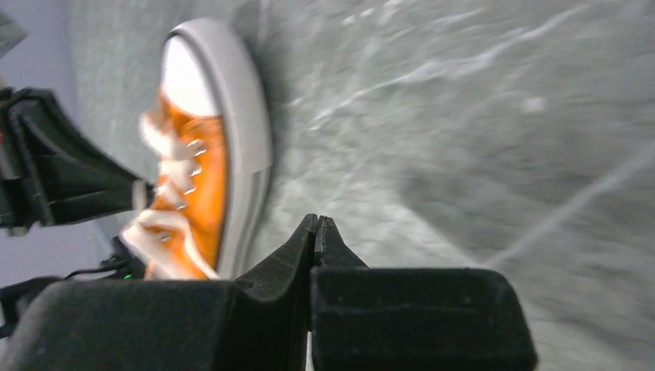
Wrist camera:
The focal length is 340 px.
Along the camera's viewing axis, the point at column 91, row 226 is 26.4 inches out.
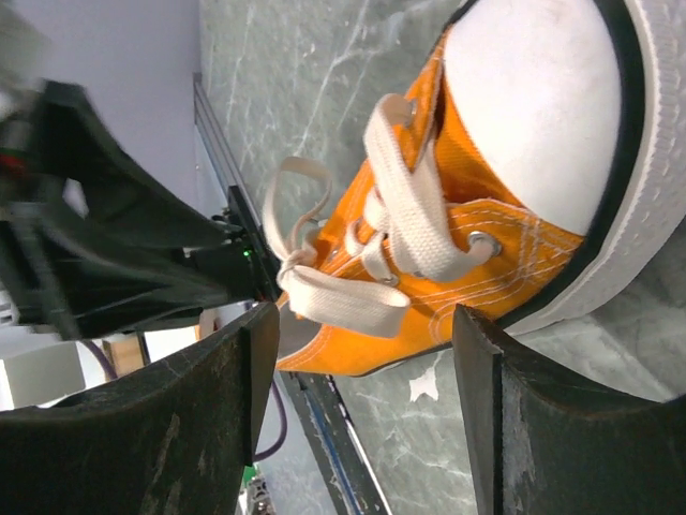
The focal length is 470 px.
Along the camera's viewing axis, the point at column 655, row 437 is 1.7 inches out.
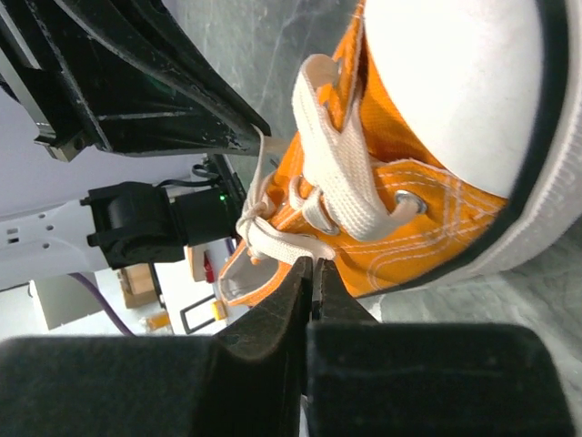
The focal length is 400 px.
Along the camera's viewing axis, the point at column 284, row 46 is 10.0 inches out.
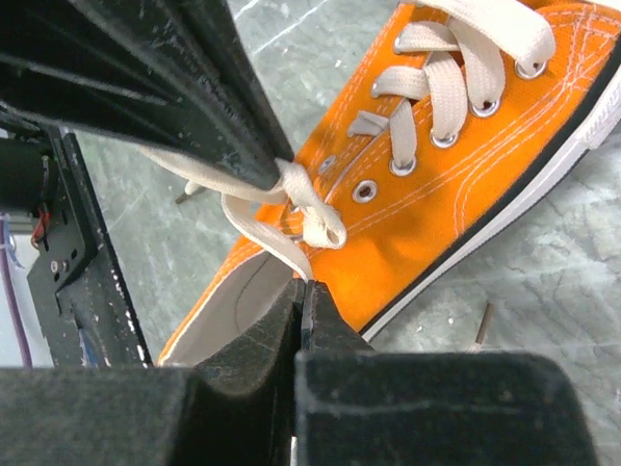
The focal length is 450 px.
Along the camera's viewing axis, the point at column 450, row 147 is 6.0 inches out.
